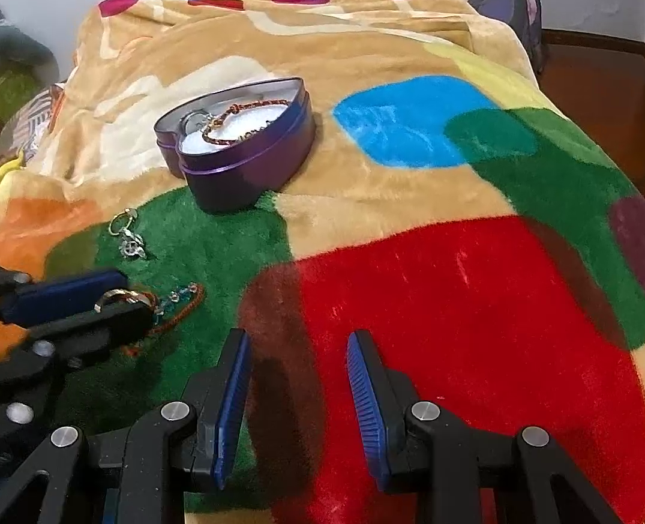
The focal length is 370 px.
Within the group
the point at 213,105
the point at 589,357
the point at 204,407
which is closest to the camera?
the point at 204,407

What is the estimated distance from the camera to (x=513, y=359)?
117mm

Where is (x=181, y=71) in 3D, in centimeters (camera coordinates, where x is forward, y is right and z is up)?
(30.9, -13.5, 18.6)

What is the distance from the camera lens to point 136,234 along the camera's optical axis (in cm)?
19.9

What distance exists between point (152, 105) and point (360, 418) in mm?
329

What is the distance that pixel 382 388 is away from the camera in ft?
0.293

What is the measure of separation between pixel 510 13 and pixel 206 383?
141.5 centimetres

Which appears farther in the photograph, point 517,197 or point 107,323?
point 517,197

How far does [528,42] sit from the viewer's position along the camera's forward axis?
98.8 cm

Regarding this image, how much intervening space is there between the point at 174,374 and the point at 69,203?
186 mm

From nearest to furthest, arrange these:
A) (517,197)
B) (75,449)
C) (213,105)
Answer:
1. (75,449)
2. (517,197)
3. (213,105)

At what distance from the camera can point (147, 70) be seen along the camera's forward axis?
0.322m

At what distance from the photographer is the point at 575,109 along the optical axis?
101.6 cm

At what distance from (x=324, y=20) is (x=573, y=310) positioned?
35.6 centimetres

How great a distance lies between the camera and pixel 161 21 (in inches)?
20.19

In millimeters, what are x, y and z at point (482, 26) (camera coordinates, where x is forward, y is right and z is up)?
(393, 223, 313)

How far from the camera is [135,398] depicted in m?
0.131

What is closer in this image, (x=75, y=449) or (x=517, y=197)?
(x=75, y=449)

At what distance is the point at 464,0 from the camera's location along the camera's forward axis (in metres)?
0.481

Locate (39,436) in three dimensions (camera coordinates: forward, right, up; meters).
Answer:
(0.074, -0.079, -0.051)

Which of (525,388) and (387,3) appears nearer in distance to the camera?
(525,388)

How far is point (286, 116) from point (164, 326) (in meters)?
0.122

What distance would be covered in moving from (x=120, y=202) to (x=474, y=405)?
0.773 ft
